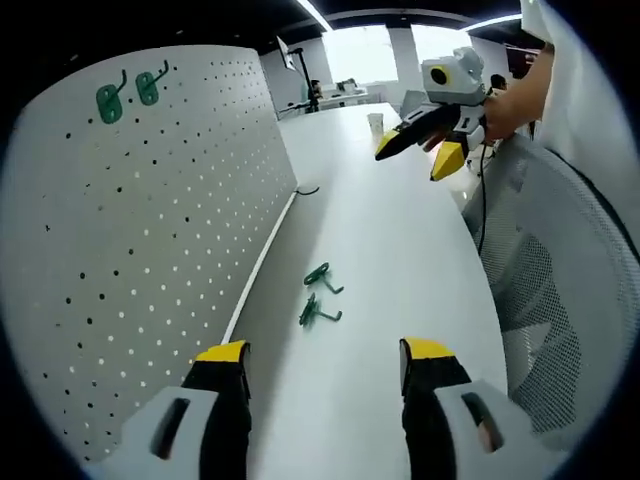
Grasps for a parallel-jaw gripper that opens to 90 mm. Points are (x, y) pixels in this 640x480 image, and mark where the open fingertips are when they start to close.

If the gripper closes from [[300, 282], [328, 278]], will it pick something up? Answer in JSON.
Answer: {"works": false, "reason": "slips"}

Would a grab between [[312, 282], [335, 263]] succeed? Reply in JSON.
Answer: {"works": false, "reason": "finger_hits_object"}

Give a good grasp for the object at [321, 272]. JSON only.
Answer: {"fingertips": [[305, 269], [334, 285]]}

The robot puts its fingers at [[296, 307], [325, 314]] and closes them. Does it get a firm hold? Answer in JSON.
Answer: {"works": true}

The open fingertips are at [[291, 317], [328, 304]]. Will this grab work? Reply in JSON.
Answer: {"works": true}

